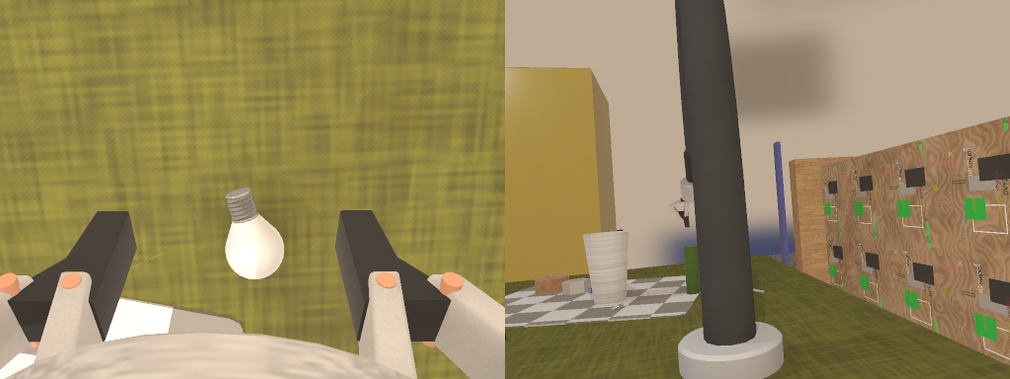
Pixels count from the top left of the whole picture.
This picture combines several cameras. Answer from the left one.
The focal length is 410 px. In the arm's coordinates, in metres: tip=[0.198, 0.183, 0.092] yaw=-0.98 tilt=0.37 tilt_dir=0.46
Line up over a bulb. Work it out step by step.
Bulb: pixel (252, 239)
Going straight down, the gripper lands at: (234, 169)
Offset right in the picture ~ 0.008 m
Offset up in the picture ~ -0.029 m
Picture right, in the arm's axes = (cos(yaw), sin(yaw)) = (cos(-0.98), sin(-0.98)) = (0.557, -0.830)
Picture up, in the arm's axes = (-sin(yaw), cos(yaw)) = (0.830, 0.557)
Move = offset right * picture right + offset up * picture up = 0.008 * (0.557, -0.830) + (-0.029) * (0.830, 0.557) = (-0.020, -0.023) m
Goal = tip + move = (0.198, 0.183) + (-0.020, -0.023) = (0.178, 0.160) m
Distance to move = sqrt((-0.020)**2 + (-0.023)**2) = 0.030 m
Already lined up (within 0.02 m)? 0.030 >= 0.02, so no
